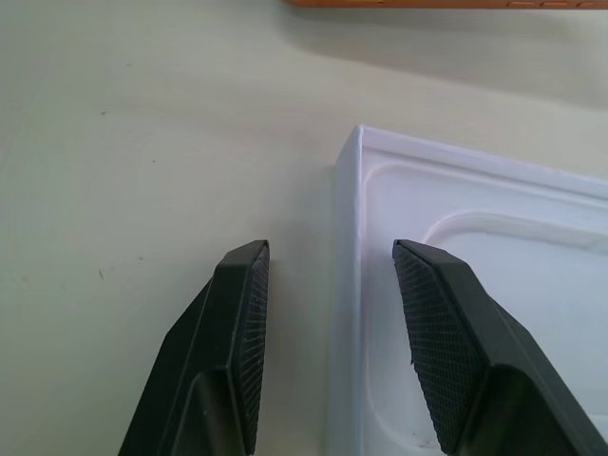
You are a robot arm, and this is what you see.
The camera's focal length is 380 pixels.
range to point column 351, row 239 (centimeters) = 10.5
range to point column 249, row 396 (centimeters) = 6.7
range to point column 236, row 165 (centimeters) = 12.6
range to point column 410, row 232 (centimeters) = 11.6
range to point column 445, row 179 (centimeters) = 12.5
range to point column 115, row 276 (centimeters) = 10.4
